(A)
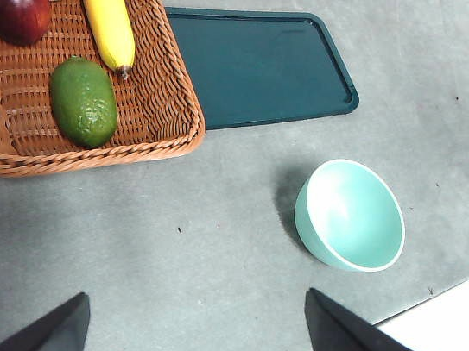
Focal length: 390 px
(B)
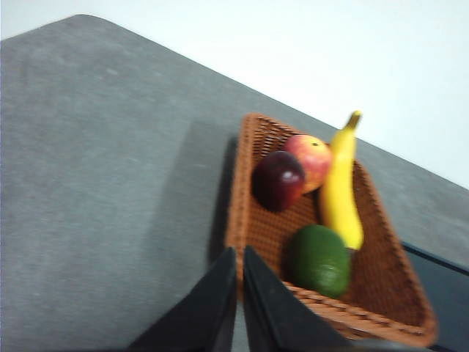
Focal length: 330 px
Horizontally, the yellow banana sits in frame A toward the left.
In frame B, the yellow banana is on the right.
